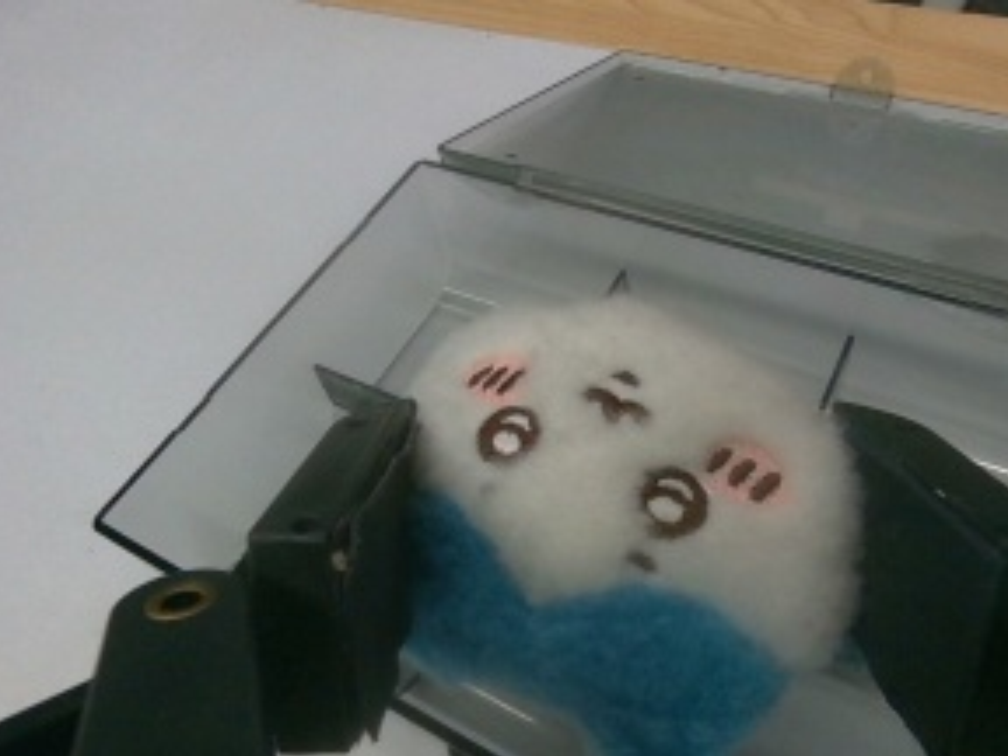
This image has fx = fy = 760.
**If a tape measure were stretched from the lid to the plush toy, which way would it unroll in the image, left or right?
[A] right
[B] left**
B

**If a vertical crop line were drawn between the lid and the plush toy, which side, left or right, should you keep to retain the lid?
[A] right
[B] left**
A

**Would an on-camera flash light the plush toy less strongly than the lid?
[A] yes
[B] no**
B

